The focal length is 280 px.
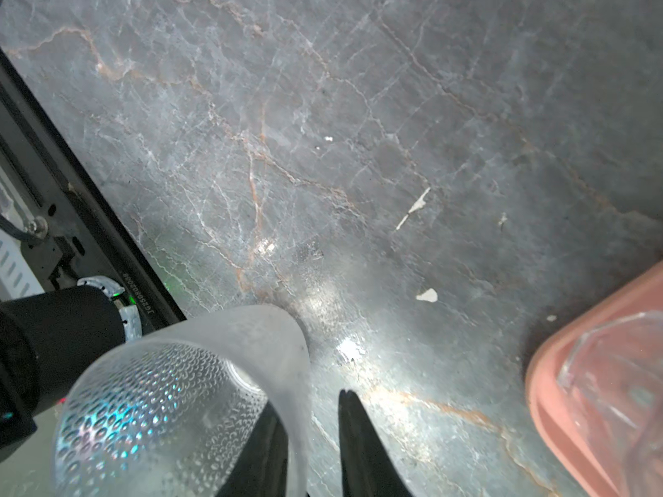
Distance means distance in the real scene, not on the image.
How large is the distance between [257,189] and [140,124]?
99mm

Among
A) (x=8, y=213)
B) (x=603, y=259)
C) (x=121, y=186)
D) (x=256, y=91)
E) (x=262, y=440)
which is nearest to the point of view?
(x=262, y=440)

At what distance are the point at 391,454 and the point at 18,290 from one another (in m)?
0.31

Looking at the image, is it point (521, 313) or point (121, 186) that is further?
point (121, 186)

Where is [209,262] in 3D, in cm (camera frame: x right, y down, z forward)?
(-8.3, 0.9, 18.2)

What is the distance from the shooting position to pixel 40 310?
0.14 meters

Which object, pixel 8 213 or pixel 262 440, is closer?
pixel 262 440

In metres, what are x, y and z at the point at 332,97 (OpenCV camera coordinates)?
(0.000, -0.079, 0.155)

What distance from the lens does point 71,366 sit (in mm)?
150

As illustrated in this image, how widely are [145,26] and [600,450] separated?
0.34 metres

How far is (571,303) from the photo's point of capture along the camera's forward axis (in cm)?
14.1

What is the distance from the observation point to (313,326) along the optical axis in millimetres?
170

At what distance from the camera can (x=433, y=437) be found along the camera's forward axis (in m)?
0.16

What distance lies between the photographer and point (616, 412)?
13.8 cm

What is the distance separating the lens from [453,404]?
0.16m

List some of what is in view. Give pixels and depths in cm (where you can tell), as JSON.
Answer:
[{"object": "salmon-pink tray", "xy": [565, 352], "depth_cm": 13.9}, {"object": "dimpled clear tumbler", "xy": [180, 408]}, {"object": "grey stone-pattern tabletop", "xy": [396, 129], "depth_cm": 15.0}]

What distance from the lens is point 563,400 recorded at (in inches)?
5.59

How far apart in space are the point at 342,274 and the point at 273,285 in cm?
4.5
